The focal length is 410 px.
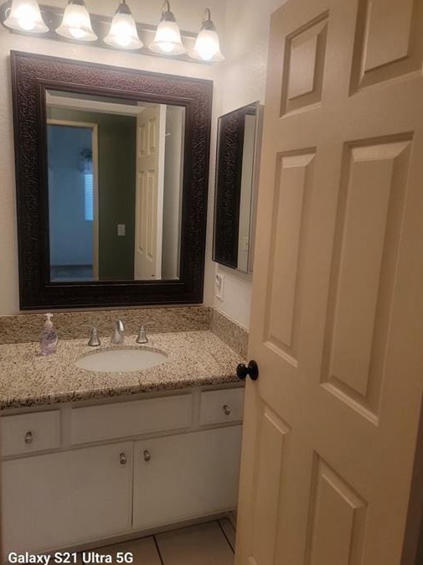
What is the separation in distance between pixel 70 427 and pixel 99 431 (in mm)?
104

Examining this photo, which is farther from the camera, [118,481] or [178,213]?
[178,213]

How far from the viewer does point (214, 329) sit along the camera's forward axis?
208cm

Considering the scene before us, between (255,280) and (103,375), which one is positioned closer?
(255,280)

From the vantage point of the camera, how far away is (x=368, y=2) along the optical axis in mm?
844

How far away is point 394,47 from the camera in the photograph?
2.57 ft

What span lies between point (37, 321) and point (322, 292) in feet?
4.35

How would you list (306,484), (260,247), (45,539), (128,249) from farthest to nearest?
(128,249), (45,539), (260,247), (306,484)

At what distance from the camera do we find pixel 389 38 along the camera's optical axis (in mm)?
791

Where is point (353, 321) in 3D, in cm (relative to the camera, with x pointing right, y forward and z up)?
(31, 92, -9)

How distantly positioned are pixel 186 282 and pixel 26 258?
723 millimetres

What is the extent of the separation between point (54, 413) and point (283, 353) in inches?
33.8

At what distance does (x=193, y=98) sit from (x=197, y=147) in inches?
8.5

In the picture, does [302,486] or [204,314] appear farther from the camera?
[204,314]

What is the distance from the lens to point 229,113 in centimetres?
180

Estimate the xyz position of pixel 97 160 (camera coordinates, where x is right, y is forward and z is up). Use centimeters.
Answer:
(-49, 179, 53)

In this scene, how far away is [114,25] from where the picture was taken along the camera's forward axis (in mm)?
1635

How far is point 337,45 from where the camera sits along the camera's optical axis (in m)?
0.93

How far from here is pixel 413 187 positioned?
2.46 ft

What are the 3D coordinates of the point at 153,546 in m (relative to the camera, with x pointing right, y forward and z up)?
(-0.24, 1.78, -1.12)

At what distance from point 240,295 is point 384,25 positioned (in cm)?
120

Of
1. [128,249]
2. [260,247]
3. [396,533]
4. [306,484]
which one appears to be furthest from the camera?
[128,249]

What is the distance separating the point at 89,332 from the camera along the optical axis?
6.32ft
